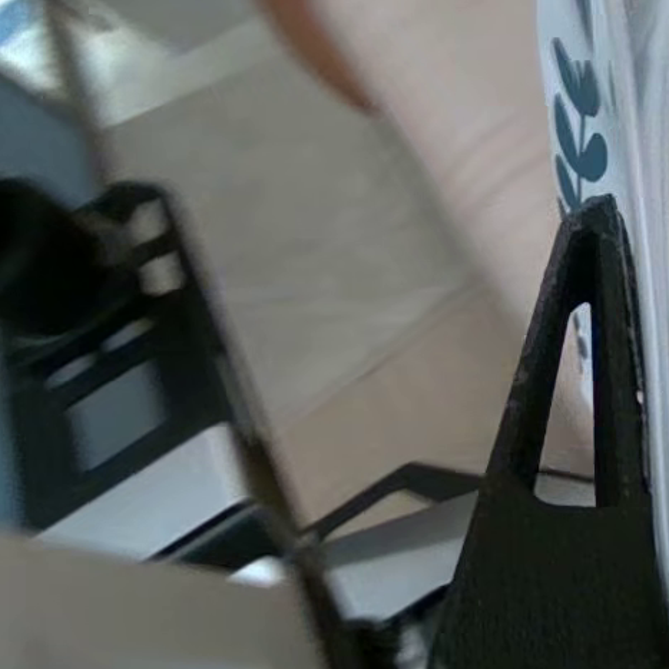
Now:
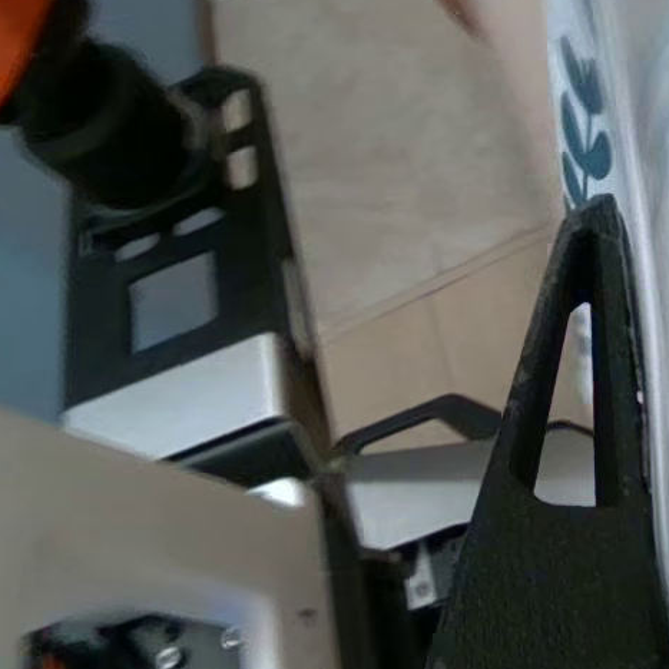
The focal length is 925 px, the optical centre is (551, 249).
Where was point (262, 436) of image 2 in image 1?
[231, 524]
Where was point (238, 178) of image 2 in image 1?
[160, 285]
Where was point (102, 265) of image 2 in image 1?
[38, 396]
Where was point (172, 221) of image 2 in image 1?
[100, 338]
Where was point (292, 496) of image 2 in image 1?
[272, 573]
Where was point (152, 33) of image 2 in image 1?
[47, 167]
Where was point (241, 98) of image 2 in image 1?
[150, 209]
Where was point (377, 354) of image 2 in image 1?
[327, 444]
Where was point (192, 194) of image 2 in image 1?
[117, 309]
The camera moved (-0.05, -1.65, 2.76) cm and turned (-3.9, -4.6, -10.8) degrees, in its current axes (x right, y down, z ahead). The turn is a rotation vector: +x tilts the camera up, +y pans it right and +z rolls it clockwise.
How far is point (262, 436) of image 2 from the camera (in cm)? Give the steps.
Match in image 1: (231, 524)
Lens distortion: small
With the camera's turn undone = (231, 524) rotated by (3.9, 4.6, 10.8) degrees = (278, 396)
Shift in y = 396 - 436 = -40 px
Pixels from centre = 396 - 249 = 147 px
Depth = (focal length * move down - pixels from centre * move ahead) / shift = (925 * (-1.65) - 147 * 2.76) / (-40) = (-1526.25 - 405.72) / (-40) = -1931.97 / (-40) = 48.3 cm
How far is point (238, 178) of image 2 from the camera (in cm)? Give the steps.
Match in image 1: (160, 285)
Lens distortion: small
With the camera's turn undone = (160, 285) rotated by (3.9, 4.6, 10.8) degrees = (250, 157)
Shift in y = 157 - 178 = -21 px
Pixels from centre = 157 - 249 = -92 px
Depth = (focal length * move down - pixels from centre * move ahead) / shift = (925 * (-1.65) - (-92) * 2.76) / (-21) = (-1526.25 - (-253.92)) / (-21) = -1272.33 / (-21) = 60.6 cm
